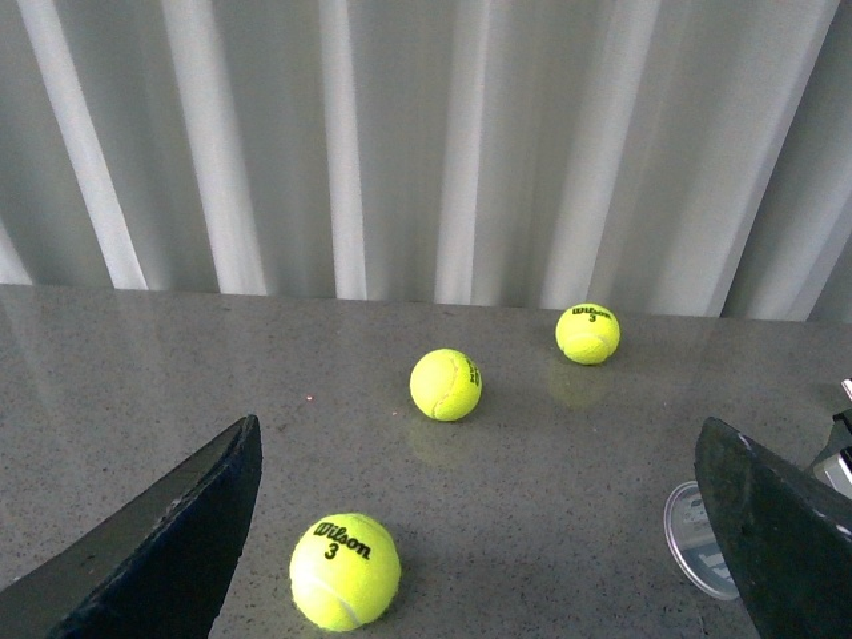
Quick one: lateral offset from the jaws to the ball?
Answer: That's 56 mm to the left.
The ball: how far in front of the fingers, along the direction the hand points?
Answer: About 118 mm.
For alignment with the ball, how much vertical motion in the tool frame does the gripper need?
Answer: About 207 mm down.
